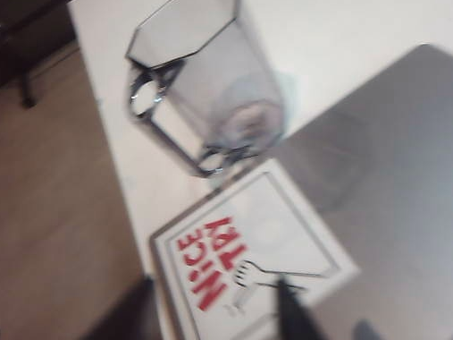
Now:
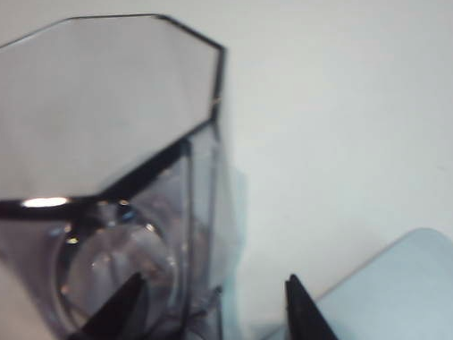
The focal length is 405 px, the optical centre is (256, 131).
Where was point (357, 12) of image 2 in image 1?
out of view
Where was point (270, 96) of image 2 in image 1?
[343, 6]
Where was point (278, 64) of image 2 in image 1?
out of view
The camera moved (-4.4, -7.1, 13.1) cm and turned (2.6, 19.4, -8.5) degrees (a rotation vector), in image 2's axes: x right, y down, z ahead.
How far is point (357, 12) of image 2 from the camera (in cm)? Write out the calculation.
Same point in image 1: out of view, so can't triangulate
Estimated depth ≈ 32.0 cm
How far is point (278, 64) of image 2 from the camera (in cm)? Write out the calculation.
Same point in image 1: out of view, so can't triangulate
Estimated depth ≈ 28.1 cm
